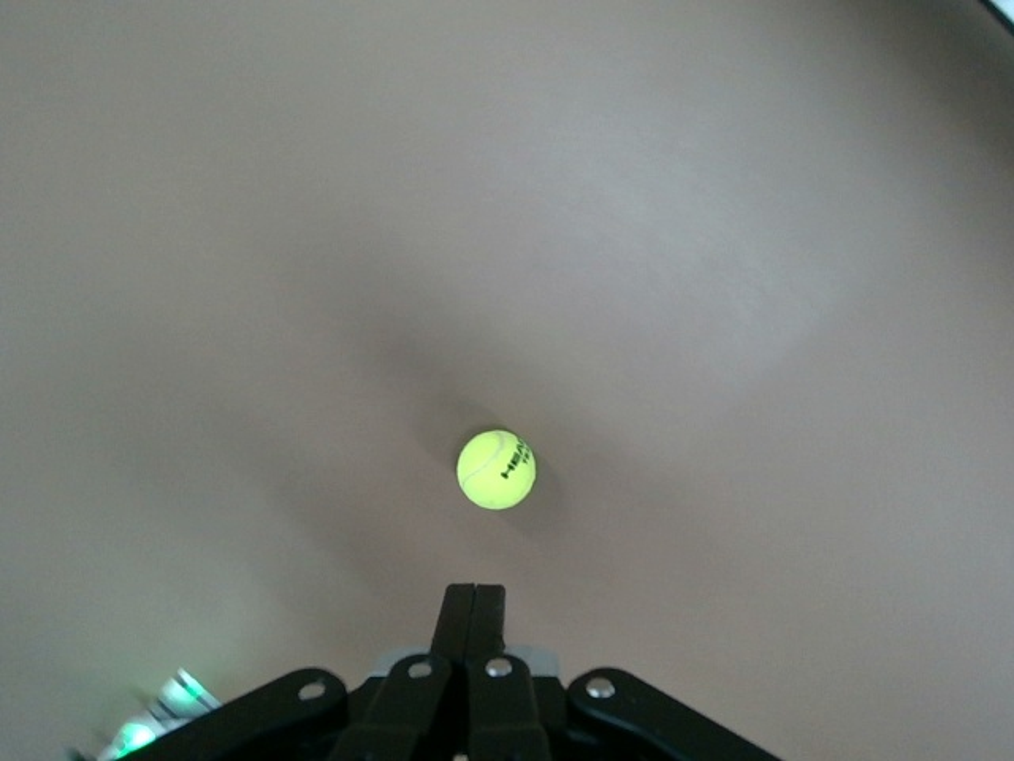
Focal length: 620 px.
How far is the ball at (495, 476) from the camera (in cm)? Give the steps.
Real size ≈ 6.8 cm
Edge pixels: (495, 430), (495, 509)
Size in pixels = 509 − 430 = 79 px
Depth = focal length × real size / size in pixels = 620 × 6.8 / 79 = 53.4 cm
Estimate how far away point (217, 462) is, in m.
0.588
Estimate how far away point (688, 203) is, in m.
0.508
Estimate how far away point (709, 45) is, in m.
0.482
